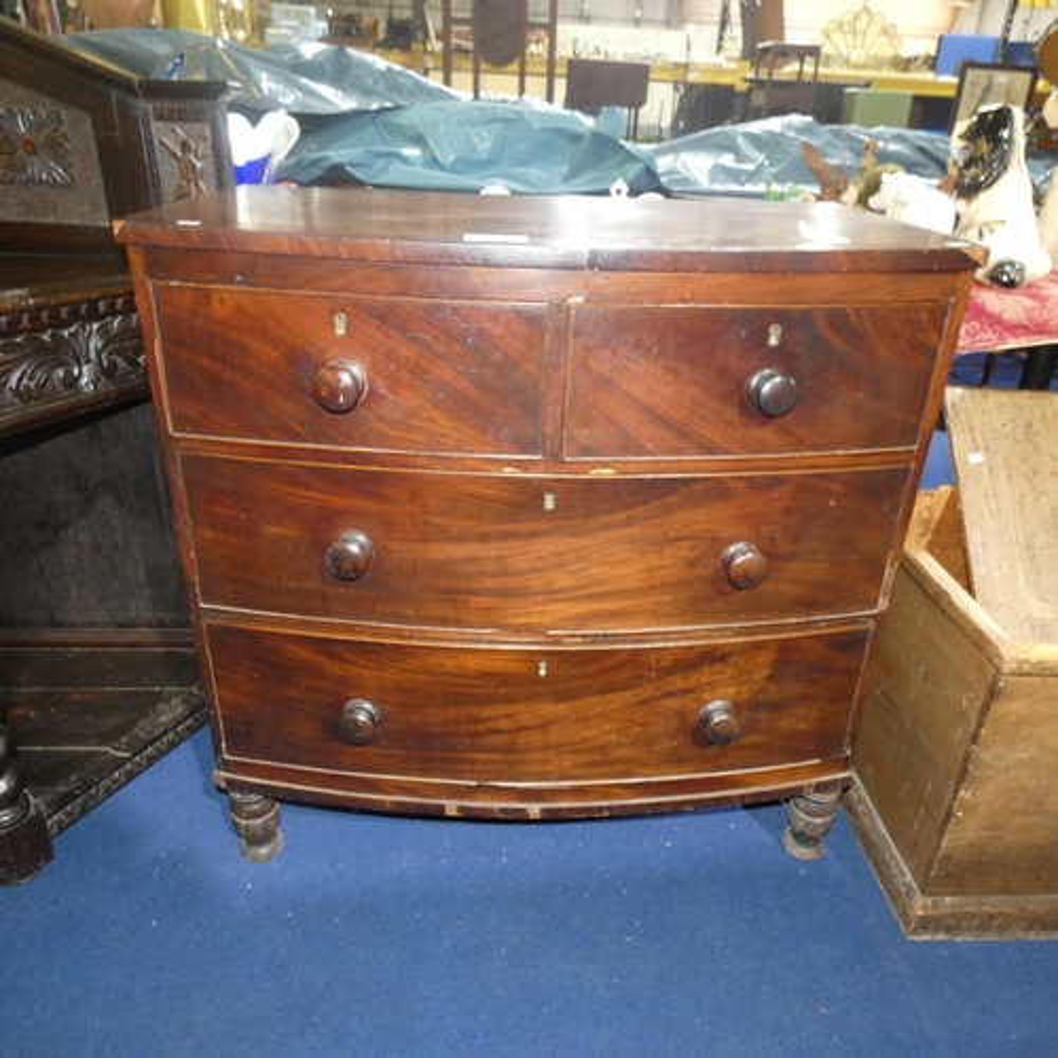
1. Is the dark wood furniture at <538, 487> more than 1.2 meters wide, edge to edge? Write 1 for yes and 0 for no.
0
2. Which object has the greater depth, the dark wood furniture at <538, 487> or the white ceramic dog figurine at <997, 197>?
As for the dark wood furniture at <538, 487> and the white ceramic dog figurine at <997, 197>, the farther away is the white ceramic dog figurine.
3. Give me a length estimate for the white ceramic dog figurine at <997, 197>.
Measured along its longest side, the white ceramic dog figurine at <997, 197> is about 0.30 meters.
